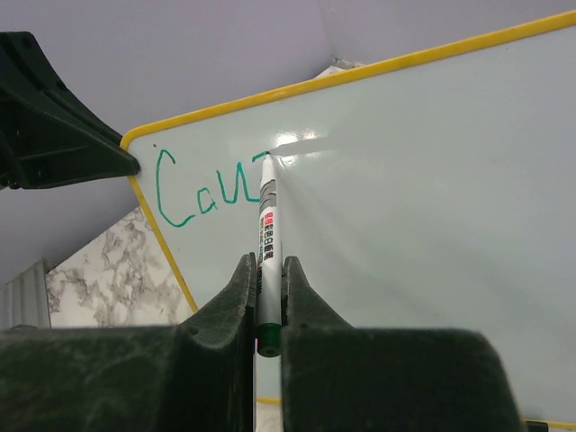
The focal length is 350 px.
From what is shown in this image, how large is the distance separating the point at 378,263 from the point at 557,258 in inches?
4.08

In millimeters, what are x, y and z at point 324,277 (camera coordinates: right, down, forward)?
(24, 42, 254)

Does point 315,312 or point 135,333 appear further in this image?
point 315,312

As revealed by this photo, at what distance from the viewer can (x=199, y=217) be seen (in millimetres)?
258

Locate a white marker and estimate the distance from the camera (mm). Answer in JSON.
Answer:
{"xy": [267, 234], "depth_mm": 153}

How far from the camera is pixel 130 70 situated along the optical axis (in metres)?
0.59

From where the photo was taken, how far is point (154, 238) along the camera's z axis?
594 mm

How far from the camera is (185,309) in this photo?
1.566ft

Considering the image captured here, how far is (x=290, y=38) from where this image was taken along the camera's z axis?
2.379 ft

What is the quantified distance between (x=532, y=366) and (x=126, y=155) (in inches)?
12.72

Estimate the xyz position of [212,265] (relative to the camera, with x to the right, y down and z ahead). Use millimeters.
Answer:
(-62, 36, 278)

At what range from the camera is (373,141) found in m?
0.20

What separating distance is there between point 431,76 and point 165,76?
57.0cm

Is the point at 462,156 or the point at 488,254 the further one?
the point at 488,254

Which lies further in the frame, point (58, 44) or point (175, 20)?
point (175, 20)

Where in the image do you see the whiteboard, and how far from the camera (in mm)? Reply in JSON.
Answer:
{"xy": [423, 207], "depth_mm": 211}

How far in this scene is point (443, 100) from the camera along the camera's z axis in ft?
0.59

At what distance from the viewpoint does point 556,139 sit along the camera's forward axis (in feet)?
0.57

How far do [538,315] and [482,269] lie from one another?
0.168 feet
